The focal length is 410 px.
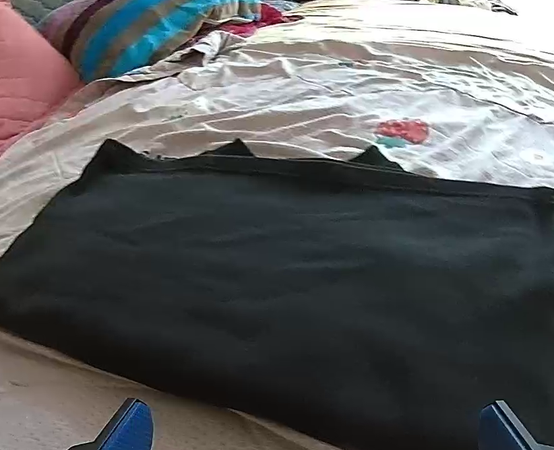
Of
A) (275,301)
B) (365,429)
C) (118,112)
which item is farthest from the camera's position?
(118,112)

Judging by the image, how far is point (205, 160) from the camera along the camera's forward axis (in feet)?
1.212

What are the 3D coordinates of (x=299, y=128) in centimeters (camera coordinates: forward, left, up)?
(43.3, -2.3, 10.6)

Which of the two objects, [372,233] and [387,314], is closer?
[387,314]

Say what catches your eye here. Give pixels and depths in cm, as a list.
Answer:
- black garment [293,295]: 21.5 cm
- striped cushion [161,8]: 80.2 cm

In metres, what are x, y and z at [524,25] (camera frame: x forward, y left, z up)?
(1.079, -0.809, 0.731)

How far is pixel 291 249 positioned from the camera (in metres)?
0.249

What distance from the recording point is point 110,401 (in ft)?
0.614

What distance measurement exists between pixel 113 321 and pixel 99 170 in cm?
21.8

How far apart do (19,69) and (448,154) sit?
2.638 ft

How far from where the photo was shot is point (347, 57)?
2.112ft

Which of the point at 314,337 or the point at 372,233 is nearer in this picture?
the point at 314,337

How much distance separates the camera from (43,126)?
648mm

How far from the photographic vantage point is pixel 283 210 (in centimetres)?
29.6

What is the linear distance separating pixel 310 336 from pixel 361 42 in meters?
0.619

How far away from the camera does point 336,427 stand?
15.2cm

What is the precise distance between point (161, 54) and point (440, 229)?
728 millimetres

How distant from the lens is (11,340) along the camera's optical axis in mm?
228
